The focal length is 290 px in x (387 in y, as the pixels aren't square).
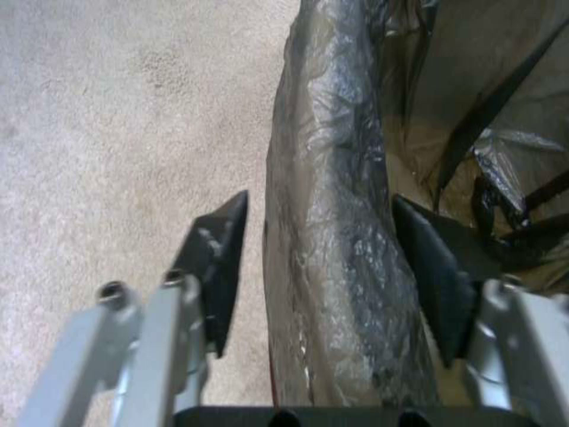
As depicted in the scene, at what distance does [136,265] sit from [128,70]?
17.4 centimetres

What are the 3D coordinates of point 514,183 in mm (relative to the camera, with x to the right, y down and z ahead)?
(197, -24, 250)

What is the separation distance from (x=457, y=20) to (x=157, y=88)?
297 millimetres

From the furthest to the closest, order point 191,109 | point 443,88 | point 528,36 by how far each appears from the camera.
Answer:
point 191,109 → point 443,88 → point 528,36

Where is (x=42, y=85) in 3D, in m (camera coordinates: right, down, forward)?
(-0.266, -0.111, 0.318)

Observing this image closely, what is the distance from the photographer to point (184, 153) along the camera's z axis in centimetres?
32.0

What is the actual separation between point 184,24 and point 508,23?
0.334 m

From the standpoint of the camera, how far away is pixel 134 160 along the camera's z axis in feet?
1.019

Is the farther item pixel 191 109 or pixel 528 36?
pixel 191 109

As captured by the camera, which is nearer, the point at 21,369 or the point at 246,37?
the point at 21,369

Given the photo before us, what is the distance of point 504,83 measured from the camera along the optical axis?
217 mm

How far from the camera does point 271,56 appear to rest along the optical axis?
0.375 metres

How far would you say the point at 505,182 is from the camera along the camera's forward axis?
25.5 centimetres

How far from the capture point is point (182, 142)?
1.059 ft

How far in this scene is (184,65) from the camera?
1.142 feet

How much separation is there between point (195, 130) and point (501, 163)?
0.987 feet

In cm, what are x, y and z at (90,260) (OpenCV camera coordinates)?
(-18.7, 2.9, 28.1)

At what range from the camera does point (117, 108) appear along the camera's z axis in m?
0.322

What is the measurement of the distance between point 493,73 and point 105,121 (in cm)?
36.4

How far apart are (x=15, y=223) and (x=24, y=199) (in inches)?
0.74

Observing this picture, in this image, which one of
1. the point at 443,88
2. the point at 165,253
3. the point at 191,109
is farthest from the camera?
the point at 191,109

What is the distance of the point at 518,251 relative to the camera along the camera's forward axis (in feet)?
0.838

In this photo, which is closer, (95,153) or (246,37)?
(95,153)
